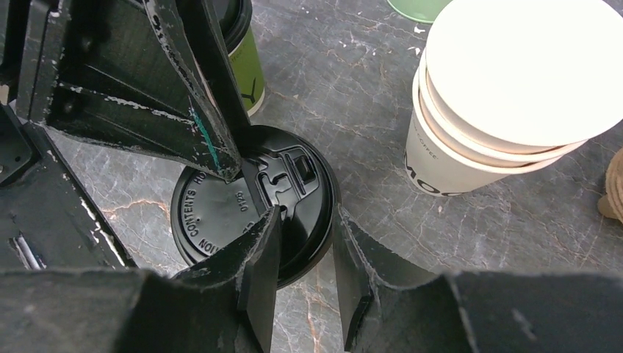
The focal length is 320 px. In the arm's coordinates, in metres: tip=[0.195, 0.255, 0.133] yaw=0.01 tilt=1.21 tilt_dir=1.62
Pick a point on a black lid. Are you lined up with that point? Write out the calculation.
Black lid: at (286, 178)
Spot straight below the gripper: (307, 214)
Offset right in the image ≈ -0.011 m
Offset up in the image ≈ 0.018 m
Image right, in the arm's axes = (cos(yaw), sin(yaw)) = (cos(0.01), sin(0.01)) = (1.000, 0.010)
Image up, in the arm's axes = (-sin(yaw), cos(yaw)) = (-0.010, 1.000)
Move = offset right × image right + offset up × image up = -0.011 × (1.000, 0.010) + 0.018 × (-0.010, 1.000) = (-0.011, 0.018) m
New position = tip + move = (0.195, 0.255) + (-0.011, 0.018) = (0.184, 0.273) m
Length of the move = √((-0.011)² + 0.018²) = 0.021 m
Lined up (within 0.02 m)? 0.021 ≥ 0.02, so no
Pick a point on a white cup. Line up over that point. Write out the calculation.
White cup: at (444, 173)
Spot straight below the gripper: (307, 214)
Offset right in the image ≈ 0.081 m
Offset up in the image ≈ 0.034 m
Image right, in the arm's axes = (cos(yaw), sin(yaw)) = (cos(0.01), sin(0.01)) = (1.000, 0.010)
Image up, in the arm's axes = (-sin(yaw), cos(yaw)) = (-0.010, 1.000)
Move = offset right × image right + offset up × image up = 0.081 × (1.000, 0.010) + 0.034 × (-0.010, 1.000) = (0.081, 0.035) m
New position = tip + move = (0.195, 0.255) + (0.081, 0.035) = (0.276, 0.290) m
Length of the move = √(0.081² + 0.035²) = 0.088 m
Already lined up (within 0.02 m)? 0.088 ≥ 0.02, so no
